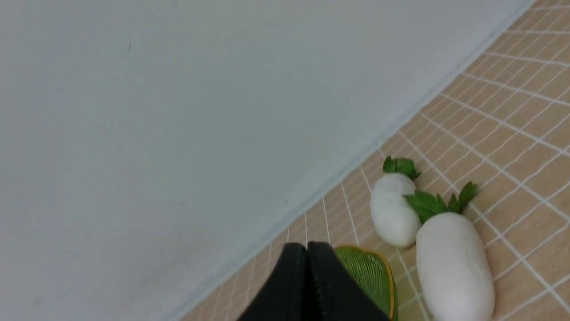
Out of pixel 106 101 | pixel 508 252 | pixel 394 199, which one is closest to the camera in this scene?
pixel 508 252

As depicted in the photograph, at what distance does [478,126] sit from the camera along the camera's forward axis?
1.719 feet

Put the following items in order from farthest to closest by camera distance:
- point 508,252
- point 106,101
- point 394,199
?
1. point 106,101
2. point 394,199
3. point 508,252

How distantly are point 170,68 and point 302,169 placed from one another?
0.895 ft

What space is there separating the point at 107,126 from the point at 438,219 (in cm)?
50.0

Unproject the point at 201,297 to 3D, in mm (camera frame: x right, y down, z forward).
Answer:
(-179, 252, 788)

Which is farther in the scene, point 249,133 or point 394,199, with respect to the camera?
point 249,133

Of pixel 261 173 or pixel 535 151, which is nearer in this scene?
pixel 535 151

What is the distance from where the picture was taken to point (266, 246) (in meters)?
0.78

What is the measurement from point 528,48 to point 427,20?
0.516 ft

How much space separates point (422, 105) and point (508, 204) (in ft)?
1.18

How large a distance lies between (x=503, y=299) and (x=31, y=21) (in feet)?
2.10

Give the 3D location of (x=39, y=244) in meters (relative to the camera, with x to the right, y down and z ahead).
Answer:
(-0.427, 0.128, 0.682)

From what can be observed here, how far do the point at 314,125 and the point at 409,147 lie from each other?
0.16m

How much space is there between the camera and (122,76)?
23.49 inches

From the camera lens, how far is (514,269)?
0.32m

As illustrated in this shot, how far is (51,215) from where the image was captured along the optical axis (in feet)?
2.18

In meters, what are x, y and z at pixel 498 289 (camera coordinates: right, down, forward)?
(0.162, 0.096, 0.322)

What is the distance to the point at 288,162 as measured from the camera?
705 millimetres

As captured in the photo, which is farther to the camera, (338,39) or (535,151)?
(338,39)

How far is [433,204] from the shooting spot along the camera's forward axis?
43.3 cm

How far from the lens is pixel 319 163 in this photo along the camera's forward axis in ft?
2.35

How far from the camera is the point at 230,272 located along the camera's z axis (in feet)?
2.55
